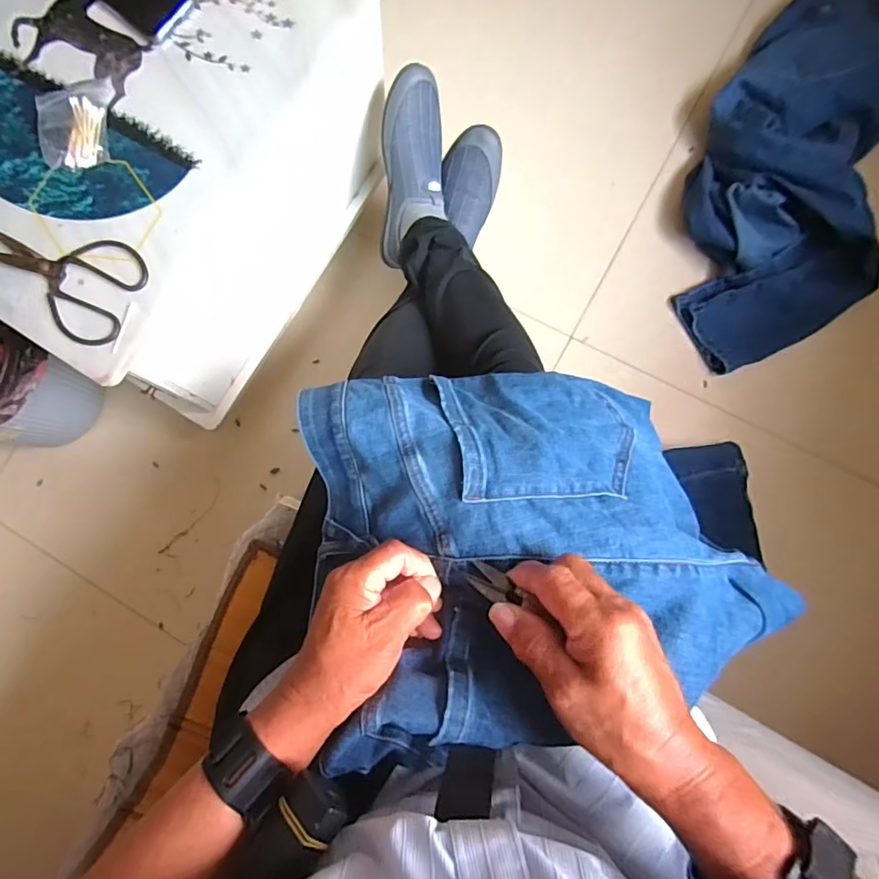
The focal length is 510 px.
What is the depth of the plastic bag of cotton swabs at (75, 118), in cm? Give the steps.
Opposite edges: (75, 83), (75, 170)
True span ~ 10.0 cm
Span in the image = 170 - 83 = 87 px
Depth = focal length * true span / span in the image = 510 * 10.0 / 87 = 58.6 cm
